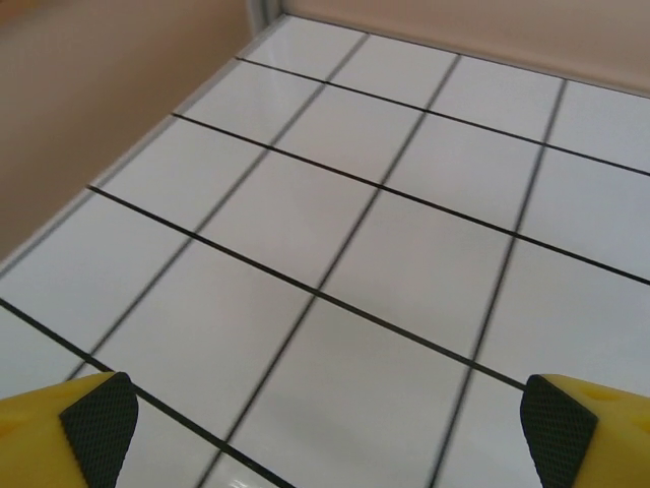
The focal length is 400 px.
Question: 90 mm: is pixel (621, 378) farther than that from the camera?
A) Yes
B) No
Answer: A) Yes

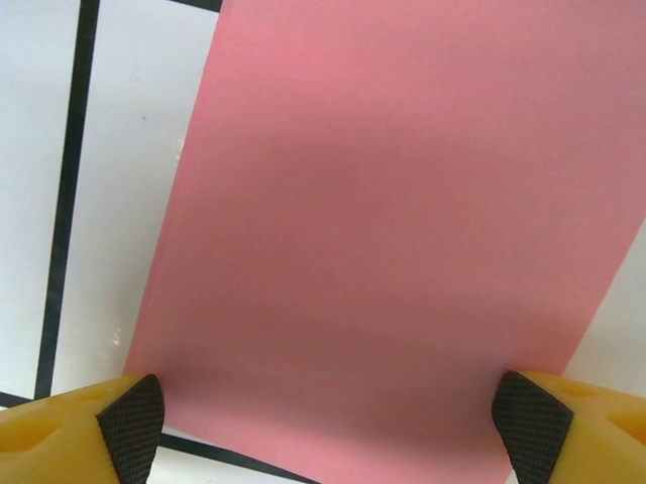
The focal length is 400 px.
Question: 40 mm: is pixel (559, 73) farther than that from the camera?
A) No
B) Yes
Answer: B) Yes

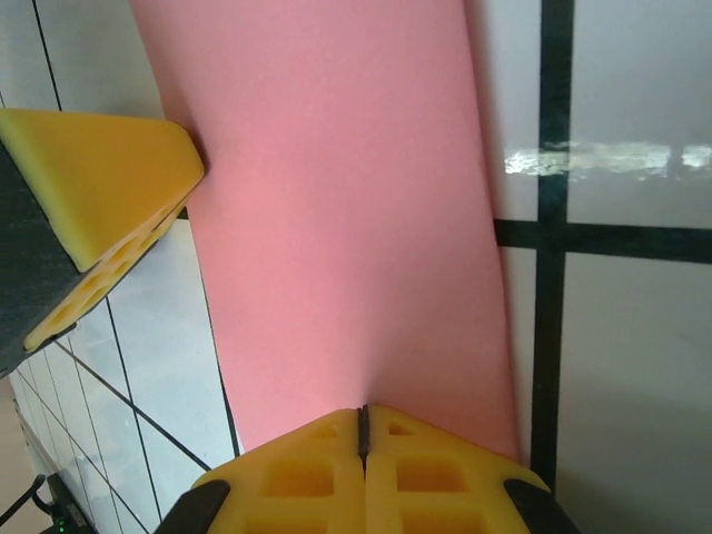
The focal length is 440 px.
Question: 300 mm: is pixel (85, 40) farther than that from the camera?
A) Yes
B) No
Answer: B) No

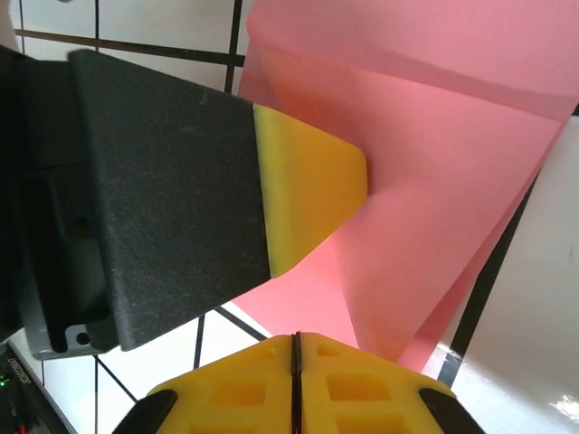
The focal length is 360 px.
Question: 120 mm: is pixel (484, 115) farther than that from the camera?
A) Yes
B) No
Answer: B) No

